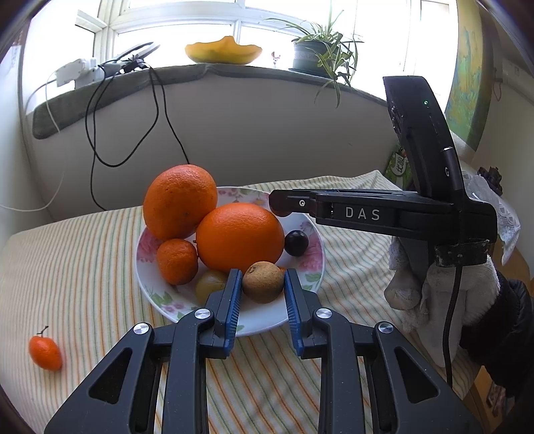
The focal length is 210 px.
I need to know which is nearer the camera, the rough brown fruit or the dark plum.

The rough brown fruit

How far into the scene is the flowered plate, counting from the camera? Roughly is fine.

13 centimeters

Could you tell me whether the dark plum would fit into a gap 6 centimeters wide?

Yes

Distance of the rough brown fruit @ (263, 282) relative to the flowered plate @ (254, 326)? Roughly is fine.

5 centimeters

